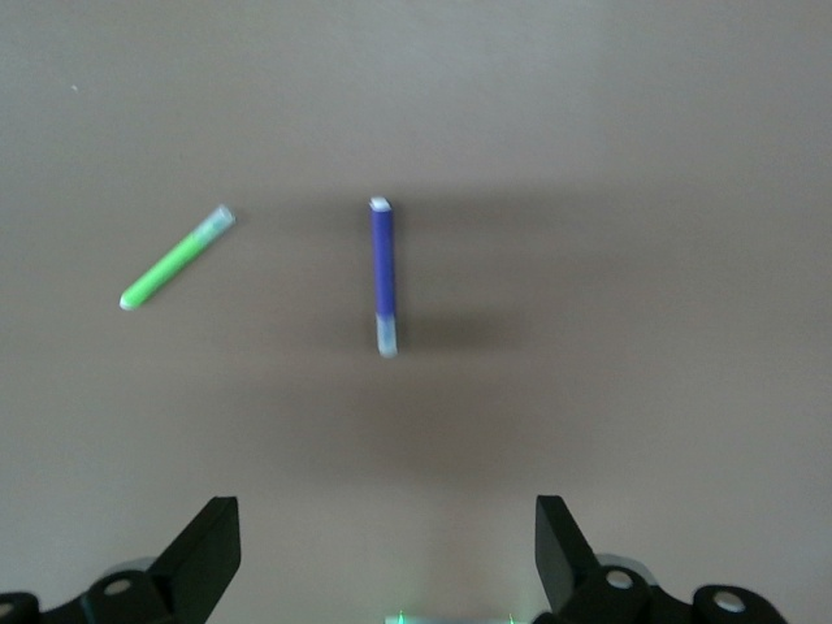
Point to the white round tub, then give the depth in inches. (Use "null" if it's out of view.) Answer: null
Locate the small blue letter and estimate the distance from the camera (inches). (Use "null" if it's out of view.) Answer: null
Sideways adjustment for the green pen seen at (177,258)? Report lengths in inches. (Use "null" if it's out of view.) Answer: My estimate is 7.5 inches left.
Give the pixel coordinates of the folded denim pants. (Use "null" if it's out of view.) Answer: null
